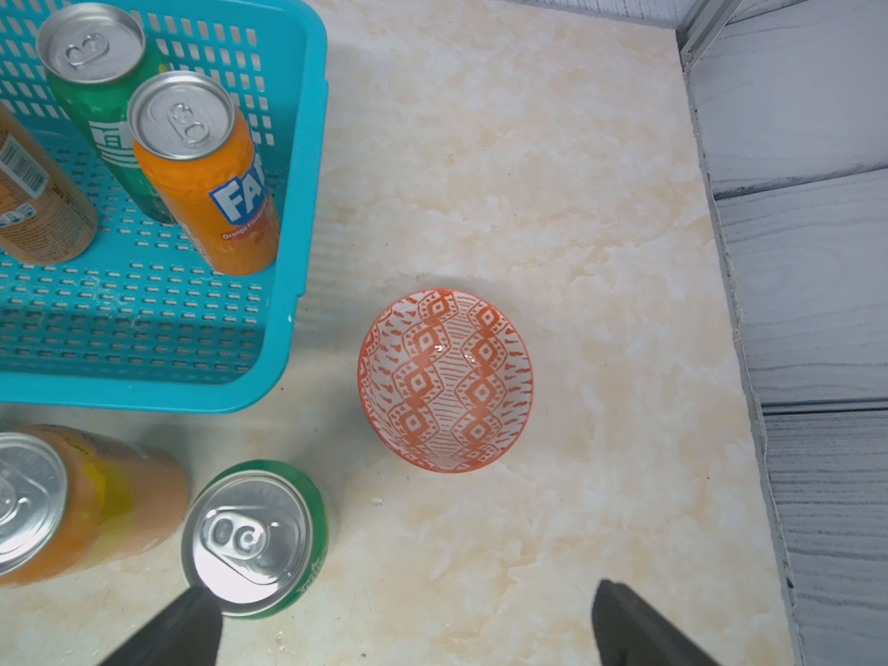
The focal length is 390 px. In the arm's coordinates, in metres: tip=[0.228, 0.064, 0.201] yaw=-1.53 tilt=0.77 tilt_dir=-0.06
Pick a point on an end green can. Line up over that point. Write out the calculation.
End green can: pixel (258, 528)
Where the gripper would land: (383, 529)
Gap right in the picture ≈ -0.058 m
Gap up in the picture ≈ 0.007 m
Picture right, in the arm's axes = (cos(yaw), sin(yaw)) = (cos(-1.53), sin(-1.53)) = (0.041, -0.999)
Picture up, in the arm's axes = (-sin(yaw), cos(yaw)) = (0.999, 0.041)
Move = gap right · picture right + gap up · picture up = -0.058 · (0.041, -0.999) + 0.007 · (0.999, 0.041) = (0.005, 0.058) m
Goal = tip + move = (0.228, 0.064) + (0.005, 0.058) = (0.233, 0.122) m
Length of the move = √(0.005² + 0.058²) = 0.058 m
Lined up already (within 0.02 m)? 0.058 ≥ 0.02, so no
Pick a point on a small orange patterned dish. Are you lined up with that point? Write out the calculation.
Small orange patterned dish: pixel (445, 372)
Where the gripper would land: (383, 529)
Gap right in the picture ≈ 0.044 m
Gap up in the picture ≈ 0.105 m
Picture right, in the arm's axes = (cos(yaw), sin(yaw)) = (cos(-1.53), sin(-1.53)) = (0.041, -0.999)
Picture up, in the arm's axes = (-sin(yaw), cos(yaw)) = (0.999, 0.041)
Move = gap right · picture right + gap up · picture up = 0.044 · (0.041, -0.999) + 0.105 · (0.999, 0.041) = (0.107, -0.040) m
Goal = tip + move = (0.228, 0.064) + (0.107, -0.040) = (0.335, 0.024) m
Length of the move = √(0.107² + (-0.040)²) = 0.114 m
Lined up (within 0.02 m)? 0.114 ≥ 0.02, so no
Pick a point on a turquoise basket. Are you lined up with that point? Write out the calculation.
Turquoise basket: pixel (121, 328)
Where the gripper would land: (383, 529)
Gap right in the picture ≈ -0.198 m
Gap up in the picture ≈ 0.129 m
Picture right, in the arm's axes = (cos(yaw), sin(yaw)) = (cos(-1.53), sin(-1.53)) = (0.041, -0.999)
Picture up, in the arm's axes = (-sin(yaw), cos(yaw)) = (0.999, 0.041)
Move = gap right · picture right + gap up · picture up = -0.198 · (0.041, -0.999) + 0.129 · (0.999, 0.041) = (0.121, 0.203) m
Goal = tip + move = (0.228, 0.064) + (0.121, 0.203) = (0.349, 0.267) m
Length of the move = √(0.121² + 0.203²) = 0.236 m
Lined up (within 0.02 m)? 0.236 ≥ 0.02, so no
